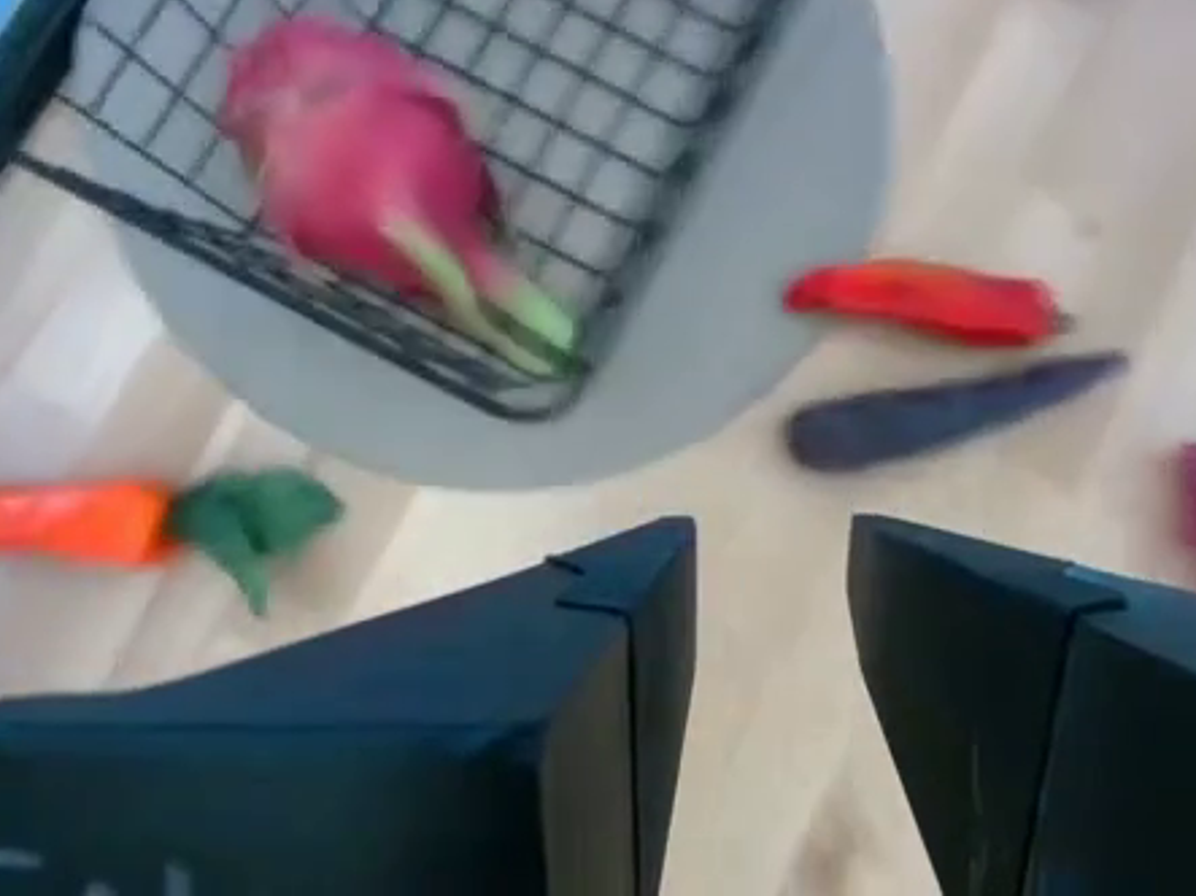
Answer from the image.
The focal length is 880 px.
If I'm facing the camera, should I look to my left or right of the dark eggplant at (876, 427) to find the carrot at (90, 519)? Right
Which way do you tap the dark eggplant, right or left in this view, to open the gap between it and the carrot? Right
